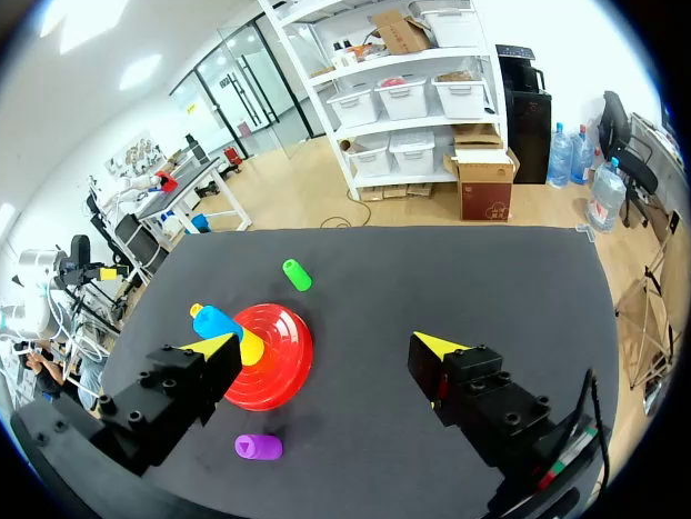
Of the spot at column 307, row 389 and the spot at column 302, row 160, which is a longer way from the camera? It would be the spot at column 302, row 160.
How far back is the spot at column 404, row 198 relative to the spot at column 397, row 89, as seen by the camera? 57.3 cm.
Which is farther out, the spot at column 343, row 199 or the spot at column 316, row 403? I think the spot at column 343, row 199.
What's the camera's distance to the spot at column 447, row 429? Roughly 18.2 cm.
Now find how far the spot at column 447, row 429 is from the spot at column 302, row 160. 315.8 cm
